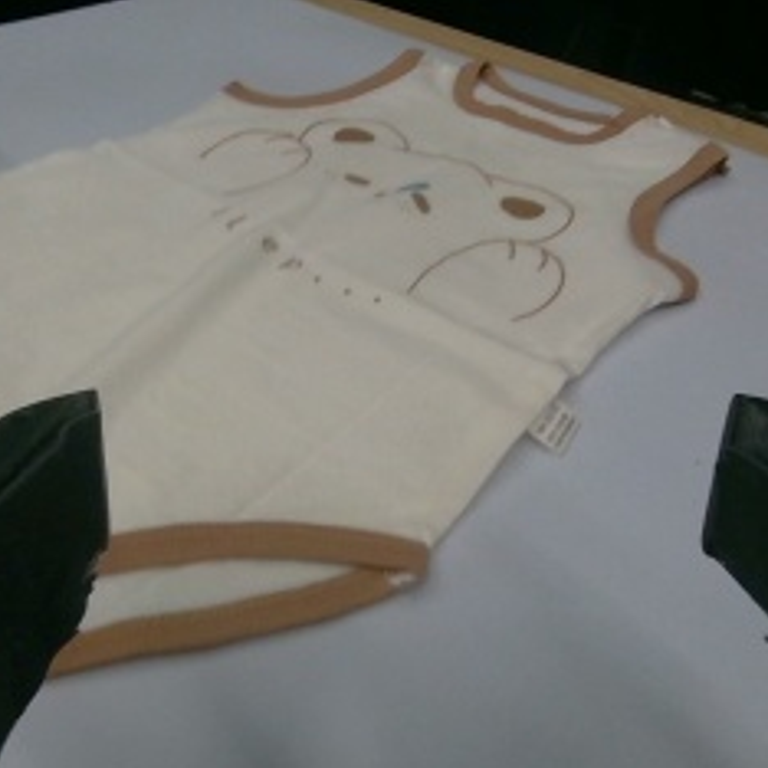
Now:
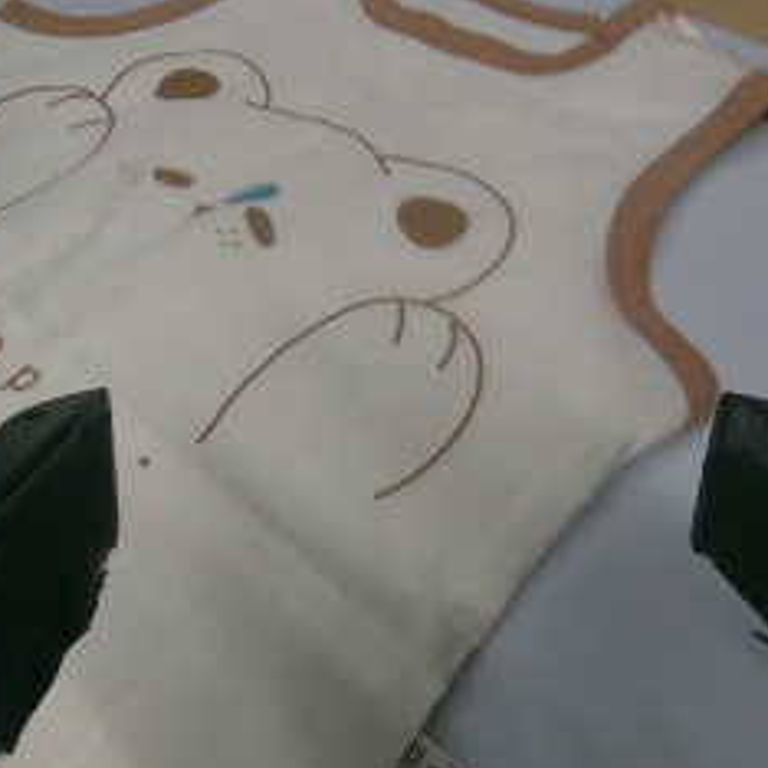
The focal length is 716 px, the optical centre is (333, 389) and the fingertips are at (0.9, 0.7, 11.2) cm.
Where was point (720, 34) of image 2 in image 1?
[685, 130]
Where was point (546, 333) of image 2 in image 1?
[598, 257]
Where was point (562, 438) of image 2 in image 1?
[614, 298]
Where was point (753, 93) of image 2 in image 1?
[708, 155]
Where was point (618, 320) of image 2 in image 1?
[639, 253]
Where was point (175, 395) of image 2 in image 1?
[388, 272]
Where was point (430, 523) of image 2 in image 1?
[544, 330]
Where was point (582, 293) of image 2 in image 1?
[617, 242]
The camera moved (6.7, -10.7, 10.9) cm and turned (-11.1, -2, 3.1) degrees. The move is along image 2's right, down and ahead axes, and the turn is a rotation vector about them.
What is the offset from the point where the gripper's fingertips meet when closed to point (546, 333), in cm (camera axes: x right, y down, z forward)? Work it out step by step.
In image 1: (598, 257)
Lens distortion: small
Corrected for the turn = (598, 257) rotated by (11.1, 2, -3.1) degrees = (632, 87)
Shift in y = 87 - 333 = -246 px
Pixels from centre = 87 - 389 = -302 px
Depth = (focal length * move down - pixels from centre * move ahead) / shift = (716 * (-10.7) - (-302) * 10.9) / (-246) = (-7661.2 - (-3291.8)) / (-246) = -4369.4 / (-246) = 17.8 cm
Right of the camera = (x - centre x) * depth / focal length = (546 - 333) * 17.8 / 716 = 5.3 cm
Down from the camera = (y - centre y) * depth / focal length = (333 - 389) * 17.8 / 716 = -1.4 cm
From the fingertips = (right, down, depth) - fingertips = (5.3, -1.4, 17.8) - (0.9, 0.7, 11.2) = (4.4, -2.1, 6.6) cm
Is that point where the fingertips would close? no
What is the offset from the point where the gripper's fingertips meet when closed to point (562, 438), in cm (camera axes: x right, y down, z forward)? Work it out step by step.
In image 1: (614, 298)
Lens distortion: small
Corrected for the turn = (614, 298) rotated by (11.1, 2, -3.1) degrees = (648, 132)
Shift in y = 132 - 438 = -306 px
Pixels from centre = 132 - 389 = -257 px
Depth = (focal length * move down - pixels from centre * move ahead) / shift = (716 * (-10.7) - (-257) * 10.9) / (-306) = (-7661.2 - (-2801.3)) / (-306) = -4859.9 / (-306) = 15.9 cm
Right of the camera = (x - centre x) * depth / focal length = (562 - 333) * 15.9 / 716 = 5.1 cm
Down from the camera = (y - centre y) * depth / focal length = (438 - 389) * 15.9 / 716 = 1.1 cm
From the fingertips = (right, down, depth) - fingertips = (5.1, 1.1, 15.9) - (0.9, 0.7, 11.2) = (4.2, 0.4, 4.7) cm
Is that point where the fingertips would close? no
